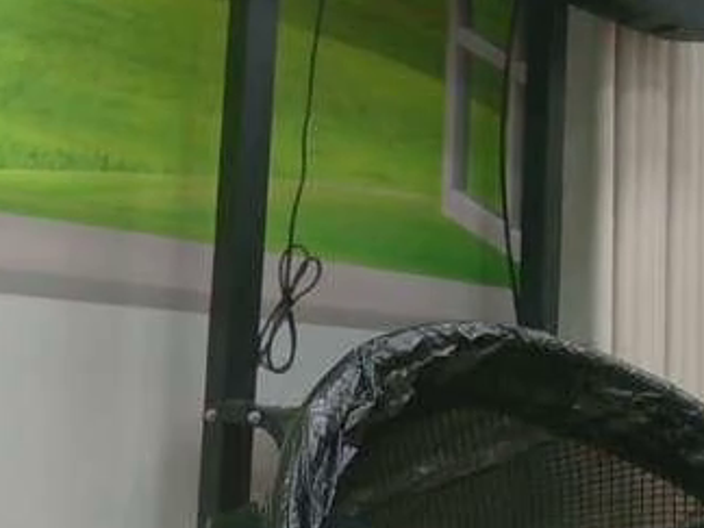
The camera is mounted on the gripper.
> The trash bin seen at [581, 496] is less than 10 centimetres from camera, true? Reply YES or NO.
NO
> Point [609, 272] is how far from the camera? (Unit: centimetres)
129.7 centimetres
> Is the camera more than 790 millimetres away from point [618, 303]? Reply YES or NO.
YES
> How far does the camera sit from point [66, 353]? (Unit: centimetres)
88.9 centimetres
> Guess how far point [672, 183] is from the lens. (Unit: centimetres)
140.8 centimetres
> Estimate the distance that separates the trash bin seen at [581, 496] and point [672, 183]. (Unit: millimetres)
1194 millimetres
